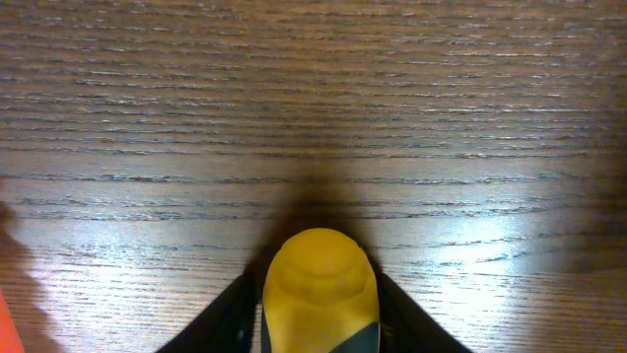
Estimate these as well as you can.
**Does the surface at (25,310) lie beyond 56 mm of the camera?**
Yes.

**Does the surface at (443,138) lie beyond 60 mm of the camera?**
Yes.

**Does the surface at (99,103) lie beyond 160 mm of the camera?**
No.

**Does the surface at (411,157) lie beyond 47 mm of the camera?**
Yes.

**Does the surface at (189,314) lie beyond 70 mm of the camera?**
Yes.

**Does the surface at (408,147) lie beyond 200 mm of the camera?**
No.

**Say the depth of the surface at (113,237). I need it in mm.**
91

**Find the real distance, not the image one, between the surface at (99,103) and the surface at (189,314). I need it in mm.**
67

